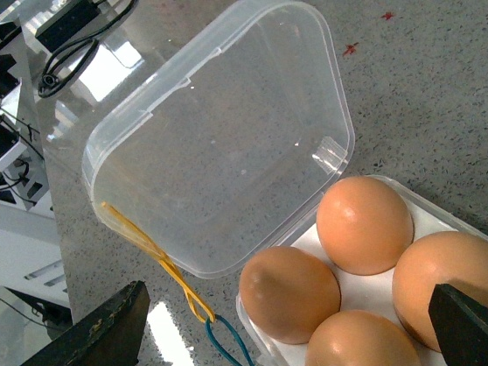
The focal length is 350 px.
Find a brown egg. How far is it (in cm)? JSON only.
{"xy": [281, 298], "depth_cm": 14.8}
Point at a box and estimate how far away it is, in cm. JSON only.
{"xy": [273, 146], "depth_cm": 28.3}
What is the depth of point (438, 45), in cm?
27.9
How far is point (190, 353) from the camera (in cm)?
24.1
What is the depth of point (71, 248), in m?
0.367
